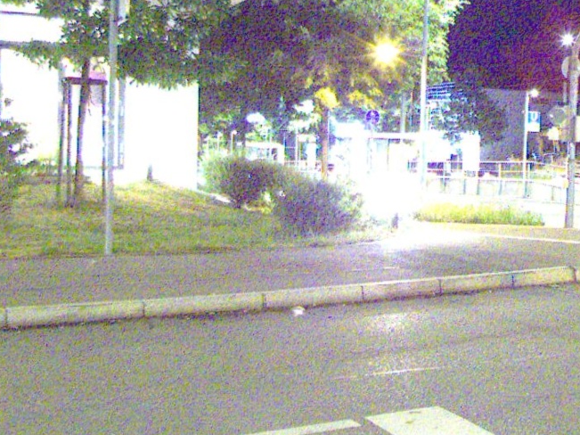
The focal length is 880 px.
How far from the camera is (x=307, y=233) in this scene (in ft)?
37.7

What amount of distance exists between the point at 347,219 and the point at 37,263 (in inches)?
210

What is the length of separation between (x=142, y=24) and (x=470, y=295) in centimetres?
970

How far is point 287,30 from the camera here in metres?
36.6

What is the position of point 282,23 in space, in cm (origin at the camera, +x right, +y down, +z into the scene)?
(-21, -671, 3140)

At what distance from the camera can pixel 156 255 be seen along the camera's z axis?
9594 millimetres

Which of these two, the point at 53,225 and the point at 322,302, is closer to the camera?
the point at 322,302

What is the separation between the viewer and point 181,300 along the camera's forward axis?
7737 millimetres

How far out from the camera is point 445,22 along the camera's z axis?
33430 mm

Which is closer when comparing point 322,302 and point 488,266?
point 322,302

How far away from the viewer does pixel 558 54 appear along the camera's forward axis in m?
21.5

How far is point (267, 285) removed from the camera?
822cm

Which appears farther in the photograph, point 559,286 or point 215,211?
point 215,211

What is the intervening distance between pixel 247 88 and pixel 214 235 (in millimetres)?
30984

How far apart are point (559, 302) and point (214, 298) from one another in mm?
3298

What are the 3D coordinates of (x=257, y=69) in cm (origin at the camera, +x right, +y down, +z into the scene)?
(-129, -607, 3718)

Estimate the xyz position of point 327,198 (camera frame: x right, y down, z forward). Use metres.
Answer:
(0.55, -0.26, 12.44)

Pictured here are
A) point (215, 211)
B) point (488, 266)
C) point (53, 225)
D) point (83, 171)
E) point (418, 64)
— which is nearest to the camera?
point (488, 266)

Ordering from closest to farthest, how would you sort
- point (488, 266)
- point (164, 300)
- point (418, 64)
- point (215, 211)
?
point (164, 300) < point (488, 266) < point (215, 211) < point (418, 64)

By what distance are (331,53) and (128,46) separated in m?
17.8

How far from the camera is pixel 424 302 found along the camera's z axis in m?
8.25

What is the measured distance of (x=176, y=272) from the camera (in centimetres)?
861

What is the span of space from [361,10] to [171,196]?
14.3 m
